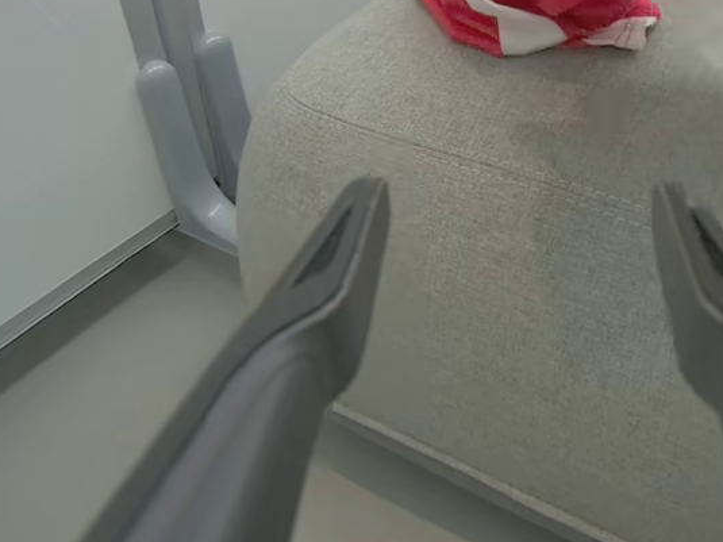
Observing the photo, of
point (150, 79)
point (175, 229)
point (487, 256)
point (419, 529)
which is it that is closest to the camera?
point (487, 256)

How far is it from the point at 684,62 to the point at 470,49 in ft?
0.393

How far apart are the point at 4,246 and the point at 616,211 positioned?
526 mm

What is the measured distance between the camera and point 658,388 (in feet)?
0.966

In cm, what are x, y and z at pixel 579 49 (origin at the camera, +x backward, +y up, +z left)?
(-34.9, 12.5, -12.1)

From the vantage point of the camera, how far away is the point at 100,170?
2.156 feet

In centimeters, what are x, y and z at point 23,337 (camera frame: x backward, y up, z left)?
(-68.0, -5.9, 30.4)

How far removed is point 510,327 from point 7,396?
47.2 centimetres

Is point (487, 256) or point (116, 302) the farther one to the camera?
point (116, 302)

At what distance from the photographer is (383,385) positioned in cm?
43.0

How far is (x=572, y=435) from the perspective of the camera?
0.351 meters

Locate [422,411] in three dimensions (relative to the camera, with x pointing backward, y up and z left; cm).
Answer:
(-42.3, -8.8, -3.9)

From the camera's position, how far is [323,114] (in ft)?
1.190

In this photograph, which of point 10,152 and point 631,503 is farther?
point 10,152

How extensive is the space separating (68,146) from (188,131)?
0.109 meters

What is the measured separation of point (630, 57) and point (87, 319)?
1.834 feet

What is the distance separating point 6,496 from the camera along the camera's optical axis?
1.804ft

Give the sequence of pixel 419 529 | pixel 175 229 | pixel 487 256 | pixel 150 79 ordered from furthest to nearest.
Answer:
pixel 175 229 → pixel 150 79 → pixel 419 529 → pixel 487 256

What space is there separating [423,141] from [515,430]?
0.568 feet

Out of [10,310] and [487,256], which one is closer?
[487,256]

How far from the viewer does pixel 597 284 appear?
0.291 m

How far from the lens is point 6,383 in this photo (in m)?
0.637

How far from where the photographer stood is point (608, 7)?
0.320m
